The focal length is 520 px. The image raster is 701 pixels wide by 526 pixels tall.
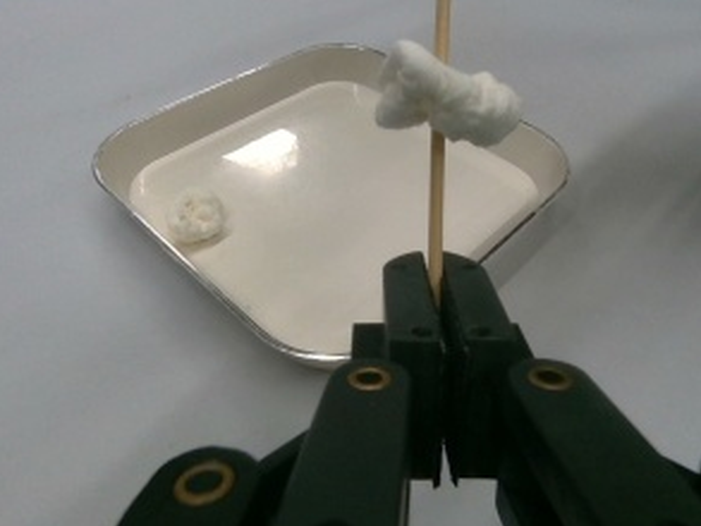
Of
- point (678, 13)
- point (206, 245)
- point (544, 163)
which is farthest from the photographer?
point (678, 13)

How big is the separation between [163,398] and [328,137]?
0.139 m

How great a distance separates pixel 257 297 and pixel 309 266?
2.3 centimetres

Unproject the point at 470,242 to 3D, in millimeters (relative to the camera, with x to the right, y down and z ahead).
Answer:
(46, -8, 200)

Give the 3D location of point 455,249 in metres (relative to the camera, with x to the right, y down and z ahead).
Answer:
(0.040, -0.005, 0.197)

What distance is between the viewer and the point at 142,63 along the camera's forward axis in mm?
292

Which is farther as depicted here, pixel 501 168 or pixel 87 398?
pixel 501 168

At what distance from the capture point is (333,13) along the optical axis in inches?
13.37

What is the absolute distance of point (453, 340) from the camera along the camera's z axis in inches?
3.28

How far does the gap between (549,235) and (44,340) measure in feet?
0.609

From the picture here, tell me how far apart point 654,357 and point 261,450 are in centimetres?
13.0

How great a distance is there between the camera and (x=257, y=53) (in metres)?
0.301

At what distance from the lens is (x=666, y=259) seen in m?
0.197

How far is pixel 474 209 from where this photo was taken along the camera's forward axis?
8.36 inches

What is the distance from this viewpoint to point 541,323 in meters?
0.177

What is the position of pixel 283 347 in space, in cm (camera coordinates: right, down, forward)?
(-1.9, 2.4, 14.9)

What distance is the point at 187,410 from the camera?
0.511ft

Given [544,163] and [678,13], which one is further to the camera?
[678,13]

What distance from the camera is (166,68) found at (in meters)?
0.288

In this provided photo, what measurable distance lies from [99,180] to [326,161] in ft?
0.299

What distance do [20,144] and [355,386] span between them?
0.238 metres

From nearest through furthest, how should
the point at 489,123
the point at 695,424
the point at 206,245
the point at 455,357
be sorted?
the point at 455,357 → the point at 489,123 → the point at 695,424 → the point at 206,245

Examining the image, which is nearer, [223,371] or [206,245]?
[223,371]
